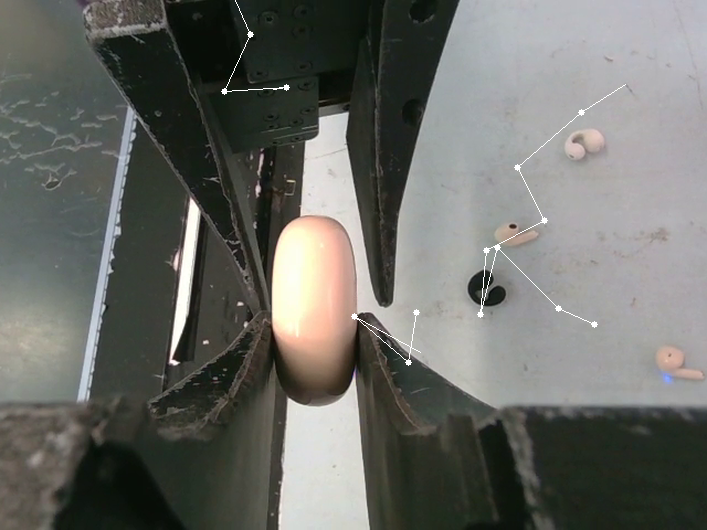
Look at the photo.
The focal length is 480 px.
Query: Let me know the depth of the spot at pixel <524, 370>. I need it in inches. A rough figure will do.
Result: Relative to the camera, the spot at pixel <524, 370> sits at a depth of 13 inches.
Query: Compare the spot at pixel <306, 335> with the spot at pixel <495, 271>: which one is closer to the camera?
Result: In the comparison between the spot at pixel <306, 335> and the spot at pixel <495, 271>, the closer to the camera is the spot at pixel <306, 335>.
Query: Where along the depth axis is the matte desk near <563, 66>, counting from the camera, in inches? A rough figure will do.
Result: The matte desk near <563, 66> is at a depth of 16 inches.
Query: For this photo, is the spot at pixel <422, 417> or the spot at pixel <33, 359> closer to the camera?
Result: Measured from the camera, the closer of the spot at pixel <422, 417> and the spot at pixel <33, 359> is the spot at pixel <422, 417>.
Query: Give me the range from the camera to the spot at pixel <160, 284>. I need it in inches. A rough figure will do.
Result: Seen from the camera, the spot at pixel <160, 284> lies at a depth of 14 inches.
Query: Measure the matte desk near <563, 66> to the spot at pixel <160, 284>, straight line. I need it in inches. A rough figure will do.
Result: The distance of the matte desk near <563, 66> from the spot at pixel <160, 284> is about 15 inches.
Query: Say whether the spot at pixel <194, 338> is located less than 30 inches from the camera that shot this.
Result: Yep
